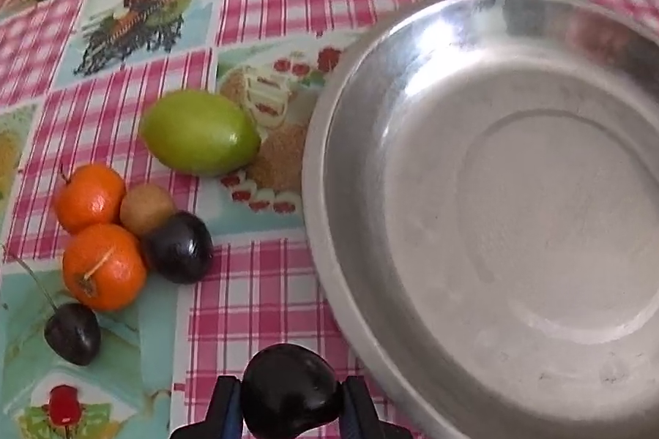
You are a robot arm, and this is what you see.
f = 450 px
The estimated width of the brown fruit @ (147, 205) is 2.5 centimetres.
The Euclidean distance from the steel plate @ (545, 232) to the green mango @ (192, 129) measures 16.0 centimetres.
